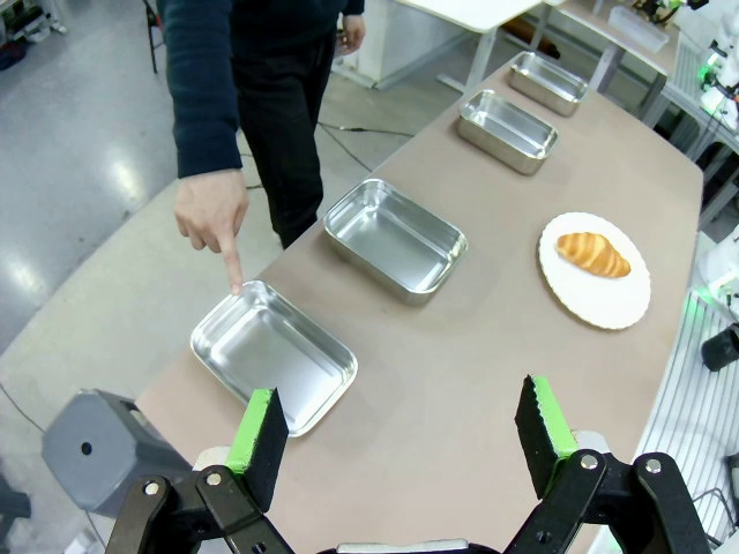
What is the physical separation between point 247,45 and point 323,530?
82.1 centimetres

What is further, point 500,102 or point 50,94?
point 50,94

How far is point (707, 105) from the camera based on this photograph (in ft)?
3.95

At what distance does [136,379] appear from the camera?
136.3 centimetres

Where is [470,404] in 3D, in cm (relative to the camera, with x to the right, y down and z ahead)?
(13.1, 15.8, 52.1)

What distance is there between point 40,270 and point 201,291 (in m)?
0.86

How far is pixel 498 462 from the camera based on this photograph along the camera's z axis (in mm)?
486

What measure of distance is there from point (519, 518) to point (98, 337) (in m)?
1.59

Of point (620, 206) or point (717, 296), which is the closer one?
point (620, 206)

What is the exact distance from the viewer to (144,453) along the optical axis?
857 millimetres

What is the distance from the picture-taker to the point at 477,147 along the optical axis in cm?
75.3

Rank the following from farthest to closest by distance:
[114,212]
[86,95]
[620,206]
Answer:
[86,95]
[114,212]
[620,206]

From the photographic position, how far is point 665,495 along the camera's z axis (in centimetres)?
7.1

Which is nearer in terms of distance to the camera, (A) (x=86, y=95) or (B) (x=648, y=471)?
(B) (x=648, y=471)

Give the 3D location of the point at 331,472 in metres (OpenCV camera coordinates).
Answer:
(-0.045, 0.227, 0.466)

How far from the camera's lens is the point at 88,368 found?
135.3 centimetres

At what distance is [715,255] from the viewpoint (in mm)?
796

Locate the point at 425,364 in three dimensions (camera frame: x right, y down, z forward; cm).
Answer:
(7.4, 10.7, 54.3)

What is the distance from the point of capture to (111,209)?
1.70 meters

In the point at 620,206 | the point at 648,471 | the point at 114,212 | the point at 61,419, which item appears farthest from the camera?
the point at 114,212

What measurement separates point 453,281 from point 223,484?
0.54 m

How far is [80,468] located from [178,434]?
630 mm

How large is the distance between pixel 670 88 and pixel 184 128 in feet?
5.77
